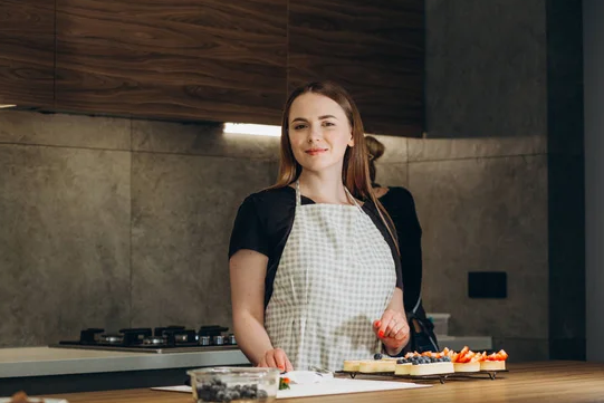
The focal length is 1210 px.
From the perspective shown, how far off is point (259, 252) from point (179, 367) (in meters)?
1.18

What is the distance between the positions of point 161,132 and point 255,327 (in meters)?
1.88

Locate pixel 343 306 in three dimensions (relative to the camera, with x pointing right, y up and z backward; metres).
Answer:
(0.08, -0.21, -2.46)

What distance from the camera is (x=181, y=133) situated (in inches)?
165

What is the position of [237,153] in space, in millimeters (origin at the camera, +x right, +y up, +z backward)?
(-235, 174, -4368)

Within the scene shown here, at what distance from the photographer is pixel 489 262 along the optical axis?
14.3 feet

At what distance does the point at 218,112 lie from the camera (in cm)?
392

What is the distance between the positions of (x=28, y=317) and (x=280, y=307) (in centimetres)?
160

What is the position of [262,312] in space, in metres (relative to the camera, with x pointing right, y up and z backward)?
(-0.08, -0.22, -2.42)

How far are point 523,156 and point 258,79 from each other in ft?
3.28

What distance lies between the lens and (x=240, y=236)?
2.41m

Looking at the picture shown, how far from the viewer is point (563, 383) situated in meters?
2.34

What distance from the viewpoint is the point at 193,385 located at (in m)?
1.87

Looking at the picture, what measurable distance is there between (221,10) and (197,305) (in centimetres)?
104

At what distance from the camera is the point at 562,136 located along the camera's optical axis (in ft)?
14.0

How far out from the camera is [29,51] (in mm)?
3458

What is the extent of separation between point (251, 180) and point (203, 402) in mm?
2594

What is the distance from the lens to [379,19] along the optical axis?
4.45 metres
